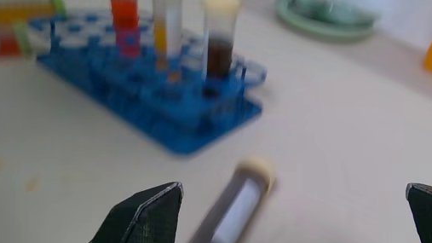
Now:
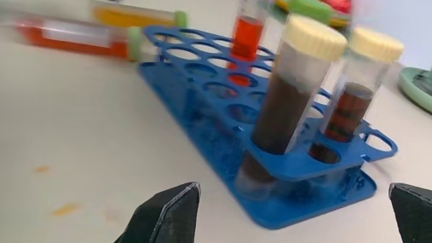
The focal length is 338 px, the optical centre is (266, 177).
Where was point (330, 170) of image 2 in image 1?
[220, 104]
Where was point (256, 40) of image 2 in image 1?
[134, 13]
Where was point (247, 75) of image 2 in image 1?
[136, 45]
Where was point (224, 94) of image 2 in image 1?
[121, 67]
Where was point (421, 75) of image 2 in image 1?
[293, 1]
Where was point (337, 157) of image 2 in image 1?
[222, 93]
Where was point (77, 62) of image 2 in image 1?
out of view
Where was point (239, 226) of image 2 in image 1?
[165, 161]
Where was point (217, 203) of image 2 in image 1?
[144, 151]
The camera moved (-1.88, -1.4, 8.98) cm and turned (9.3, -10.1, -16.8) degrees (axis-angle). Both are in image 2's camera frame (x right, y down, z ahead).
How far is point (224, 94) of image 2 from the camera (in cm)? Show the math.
Same point in image 1: (121, 67)
Lens distortion: small
Without the rotation = (121, 67) rotated by (-9.3, 10.1, 16.8) degrees = (217, 103)
Disparity in y = 103 − 94 = 9 px, too small to triangulate
Estimated depth ≈ 25.7 cm
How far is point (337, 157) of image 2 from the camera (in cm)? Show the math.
Same point in image 1: (222, 93)
Lens distortion: small
Without the rotation = (222, 93) rotated by (-9.3, 10.1, 16.8) degrees = (299, 149)
Disparity in x = 299 − 337 = -38 px
Pixels from centre = 299 − 266 = 33 px
Depth = (focal length × move right − pixels from centre × move ahead) / disparity = (338 × (-1.88) − 33 × 8.98) / (-38) = (-635.44 − 296.34) / (-38) = -931.78 / (-38) = 24.5 cm
